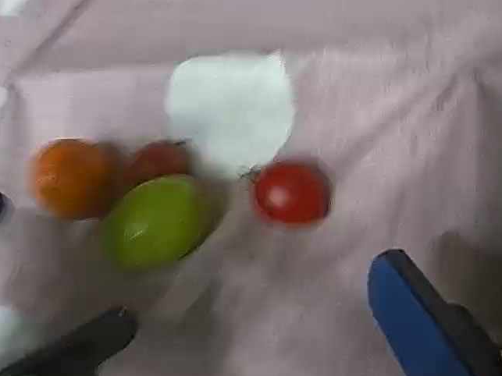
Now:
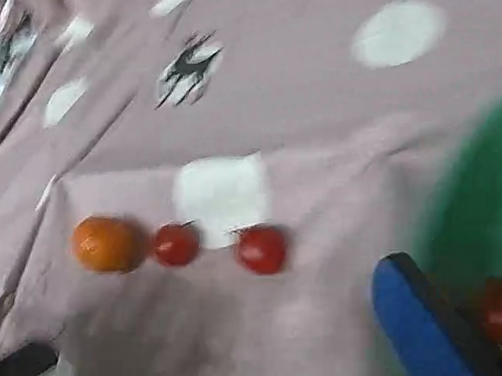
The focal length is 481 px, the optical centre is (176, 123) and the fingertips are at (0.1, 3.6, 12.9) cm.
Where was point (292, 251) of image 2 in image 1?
[338, 193]
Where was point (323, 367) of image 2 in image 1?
[388, 365]
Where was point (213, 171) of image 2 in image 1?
[219, 73]
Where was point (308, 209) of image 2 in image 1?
[356, 134]
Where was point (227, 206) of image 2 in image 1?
[240, 122]
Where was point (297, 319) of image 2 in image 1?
[346, 290]
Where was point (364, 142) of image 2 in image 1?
[433, 49]
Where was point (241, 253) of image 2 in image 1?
[263, 195]
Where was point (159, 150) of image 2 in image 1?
[142, 42]
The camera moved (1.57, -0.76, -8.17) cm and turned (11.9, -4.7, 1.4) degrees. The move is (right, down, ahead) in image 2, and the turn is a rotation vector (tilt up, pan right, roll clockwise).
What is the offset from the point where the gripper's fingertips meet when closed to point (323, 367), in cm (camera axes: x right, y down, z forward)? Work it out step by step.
Same point in image 1: (388, 365)
Lens distortion: too large to triangulate
Depth by eye: about 18.9 cm
Right of the camera: about 6.6 cm
Down from the camera: about 11.0 cm
Offset = (right, down, depth) - fingertips = (6.6, 11.0, 18.9) - (0.1, 3.6, 12.9) = (6.5, 7.4, 6.0) cm
Between the fingers? no
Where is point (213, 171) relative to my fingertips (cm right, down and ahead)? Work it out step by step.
Same point in image 1: (219, 73)
Lens distortion: small
Corrected for the turn = (219, 73) rotated by (-11.9, 4.7, -1.4) degrees = (259, 172)
Shift in x = 259 - 213 = 46 px
Pixels from centre = 259 - 176 = 83 px
Depth = (focal length * move right - pixels from centre * move ahead) / shift = (481 * 1.57 - 83 * (-8.17)) / 46 = (755.17 - (-678.11)) / 46 = 1433.28 / 46 = 31.2 cm
Right of the camera = (x - centre x) * depth / focal length = (213 - 176) * 31.2 / 481 = 2.4 cm
Down from the camera = (y - centre y) * depth / focal length = (171 - 123) * 31.2 / 481 = 3.1 cm
Offset = (right, down, depth) - fingertips = (2.4, 3.1, 31.2) - (0.1, 3.6, 12.9) = (2.3, -0.5, 18.3) cm
Between the fingers? no
